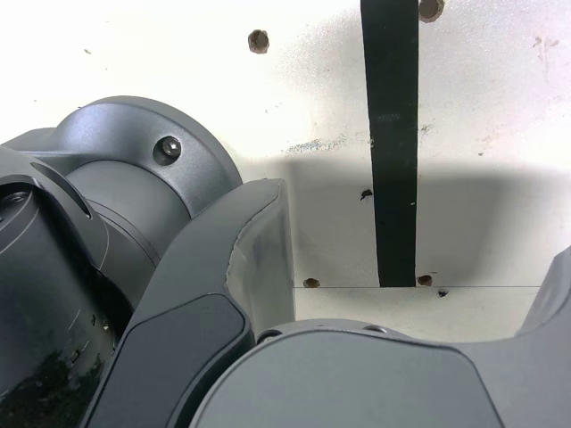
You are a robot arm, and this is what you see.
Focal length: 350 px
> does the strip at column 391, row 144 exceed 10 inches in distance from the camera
no
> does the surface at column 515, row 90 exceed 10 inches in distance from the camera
no
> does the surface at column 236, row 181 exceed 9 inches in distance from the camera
no
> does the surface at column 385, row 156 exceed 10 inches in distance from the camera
no
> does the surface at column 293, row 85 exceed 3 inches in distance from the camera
yes
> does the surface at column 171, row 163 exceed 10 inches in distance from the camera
no
